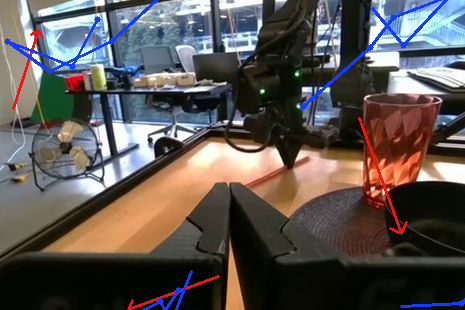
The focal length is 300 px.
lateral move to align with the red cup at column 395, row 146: 27.1 cm to the right
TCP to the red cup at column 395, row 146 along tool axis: 29.4 cm
